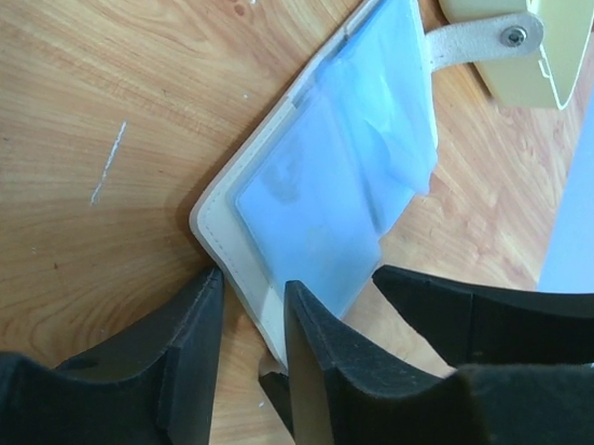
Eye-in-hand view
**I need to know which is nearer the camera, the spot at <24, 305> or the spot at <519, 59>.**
the spot at <24, 305>

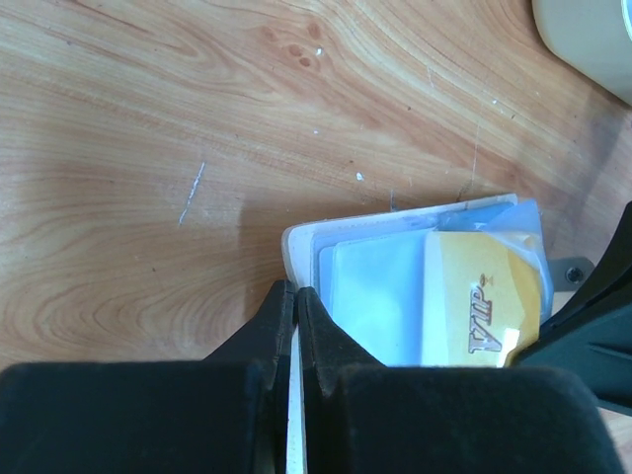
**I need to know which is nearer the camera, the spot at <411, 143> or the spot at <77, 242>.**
the spot at <77, 242>

